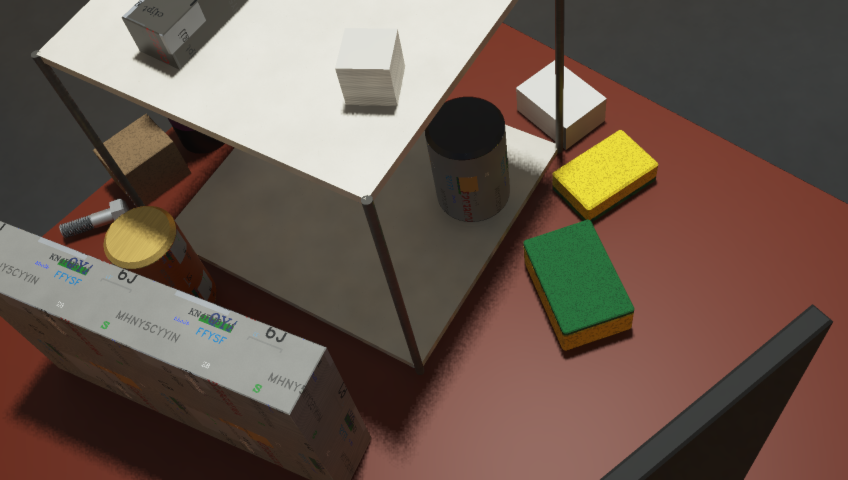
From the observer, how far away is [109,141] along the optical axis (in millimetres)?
949

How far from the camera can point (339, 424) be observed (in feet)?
2.338

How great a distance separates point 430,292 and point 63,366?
1.167 feet

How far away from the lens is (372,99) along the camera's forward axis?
2.073ft

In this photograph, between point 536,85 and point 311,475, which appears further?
point 536,85

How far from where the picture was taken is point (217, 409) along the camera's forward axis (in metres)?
0.708

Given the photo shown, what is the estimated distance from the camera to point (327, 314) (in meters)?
0.861

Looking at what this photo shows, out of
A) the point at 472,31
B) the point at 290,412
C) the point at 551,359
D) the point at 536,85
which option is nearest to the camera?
the point at 290,412

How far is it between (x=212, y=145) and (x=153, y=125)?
68 mm

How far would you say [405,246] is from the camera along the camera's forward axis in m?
0.891

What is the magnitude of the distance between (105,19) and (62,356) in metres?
0.305

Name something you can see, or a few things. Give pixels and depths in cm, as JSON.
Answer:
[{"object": "bolt", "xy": [94, 219], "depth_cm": 94.4}, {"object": "sponge", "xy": [578, 285], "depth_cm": 81.1}]

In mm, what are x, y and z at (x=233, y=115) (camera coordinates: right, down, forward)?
(-137, -90, 649)

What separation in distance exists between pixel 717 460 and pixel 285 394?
0.366 meters

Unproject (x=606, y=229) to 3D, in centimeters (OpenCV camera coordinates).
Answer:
(17.9, -1.0, 88.3)

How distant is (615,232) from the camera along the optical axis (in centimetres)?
88.0

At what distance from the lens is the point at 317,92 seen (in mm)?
651

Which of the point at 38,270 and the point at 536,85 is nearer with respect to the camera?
the point at 38,270
